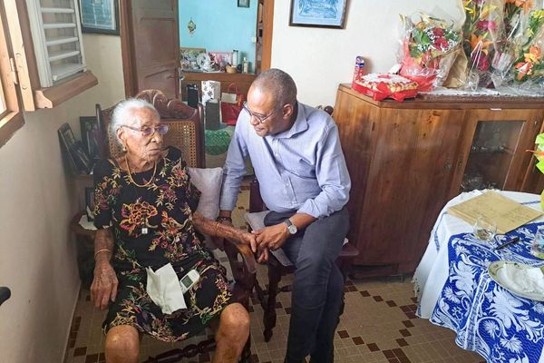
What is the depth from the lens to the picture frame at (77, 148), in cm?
188.8
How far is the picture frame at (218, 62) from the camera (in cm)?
509.0
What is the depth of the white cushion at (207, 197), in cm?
172.4
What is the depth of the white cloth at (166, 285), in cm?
144.6
